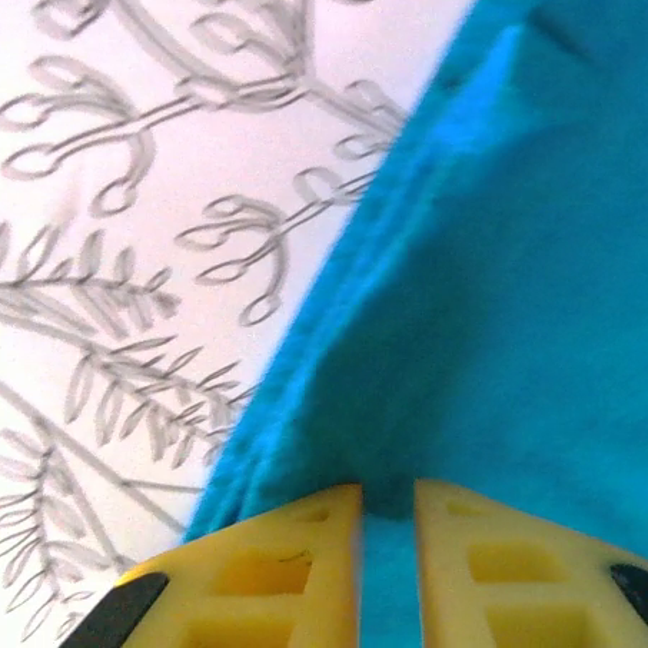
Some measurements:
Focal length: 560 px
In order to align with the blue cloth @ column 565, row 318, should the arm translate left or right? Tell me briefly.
Confirmed: right.
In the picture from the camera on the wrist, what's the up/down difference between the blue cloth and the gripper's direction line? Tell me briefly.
A correction of 3.1 cm up.
